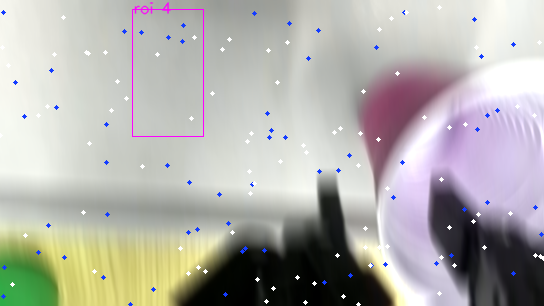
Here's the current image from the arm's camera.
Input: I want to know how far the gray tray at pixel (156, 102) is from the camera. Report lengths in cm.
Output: As far as I can tell, the gray tray at pixel (156, 102) is 25.1 cm from the camera.
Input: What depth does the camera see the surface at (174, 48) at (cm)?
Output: The surface at (174, 48) sits 24.2 cm from the camera.
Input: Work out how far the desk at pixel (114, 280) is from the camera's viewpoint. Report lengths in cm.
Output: Along the camera's viewing axis, the desk at pixel (114, 280) is 29.1 cm out.
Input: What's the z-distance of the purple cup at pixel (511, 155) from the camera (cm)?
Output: The scene depth at the purple cup at pixel (511, 155) is 20.5 cm.
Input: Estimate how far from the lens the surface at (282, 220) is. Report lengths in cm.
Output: From the lens, the surface at (282, 220) is about 26.6 cm away.
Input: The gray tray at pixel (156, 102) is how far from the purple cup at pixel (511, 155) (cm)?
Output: The actual distance between the purple cup at pixel (511, 155) and the gray tray at pixel (156, 102) is close to 18.6 cm.
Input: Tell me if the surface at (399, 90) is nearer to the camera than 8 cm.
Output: no
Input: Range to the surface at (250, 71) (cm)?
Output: The distance between the camera and the surface at (250, 71) comes out to 24.5 cm.
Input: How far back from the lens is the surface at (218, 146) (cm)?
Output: The distance from the camera to the surface at (218, 146) is 25.9 cm.
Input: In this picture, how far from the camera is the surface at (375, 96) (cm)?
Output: The distance from the camera to the surface at (375, 96) is 23.5 cm.
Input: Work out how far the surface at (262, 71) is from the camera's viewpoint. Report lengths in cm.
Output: The surface at (262, 71) lies at roughly 24.5 cm from the camera.
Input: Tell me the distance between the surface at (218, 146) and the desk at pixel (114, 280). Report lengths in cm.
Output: In the real scene, the surface at (218, 146) and the desk at pixel (114, 280) are separated by 11.4 cm, point to point.
